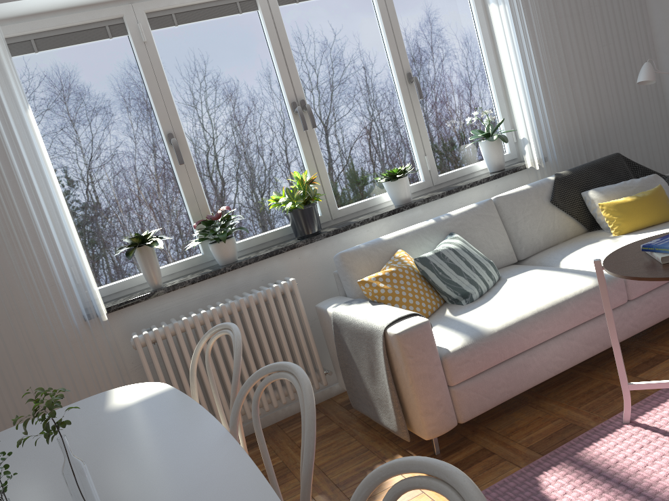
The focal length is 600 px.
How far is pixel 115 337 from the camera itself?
9.88 feet

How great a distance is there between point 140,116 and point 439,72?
1955 mm

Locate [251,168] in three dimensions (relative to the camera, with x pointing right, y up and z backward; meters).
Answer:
(-0.49, 0.48, -3.56)

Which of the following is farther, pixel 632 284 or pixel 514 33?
pixel 514 33

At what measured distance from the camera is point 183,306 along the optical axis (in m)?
3.19

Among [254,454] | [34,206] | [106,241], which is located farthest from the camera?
[106,241]

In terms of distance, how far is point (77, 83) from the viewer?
3195mm

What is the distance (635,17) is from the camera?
421 cm

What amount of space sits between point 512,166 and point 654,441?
224 centimetres

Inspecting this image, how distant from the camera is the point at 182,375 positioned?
2.98m

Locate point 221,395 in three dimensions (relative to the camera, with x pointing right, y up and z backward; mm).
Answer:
(-575, -743, -3052)

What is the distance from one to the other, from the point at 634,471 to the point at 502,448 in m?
0.53

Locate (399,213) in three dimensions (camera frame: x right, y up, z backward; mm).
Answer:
(393, 226, -3652)

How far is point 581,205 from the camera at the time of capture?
365 centimetres

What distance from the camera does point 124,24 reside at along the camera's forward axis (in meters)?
3.26

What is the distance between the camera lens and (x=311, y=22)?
367 cm

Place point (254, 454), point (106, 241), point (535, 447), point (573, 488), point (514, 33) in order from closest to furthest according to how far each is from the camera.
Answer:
point (573, 488) < point (535, 447) < point (254, 454) < point (106, 241) < point (514, 33)

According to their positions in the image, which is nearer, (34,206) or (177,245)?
(34,206)

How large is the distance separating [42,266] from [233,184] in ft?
3.73

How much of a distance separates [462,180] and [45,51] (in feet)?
8.55

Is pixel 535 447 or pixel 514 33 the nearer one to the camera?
pixel 535 447

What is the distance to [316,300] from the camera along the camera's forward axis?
3.47 metres

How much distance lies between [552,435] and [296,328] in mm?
1396
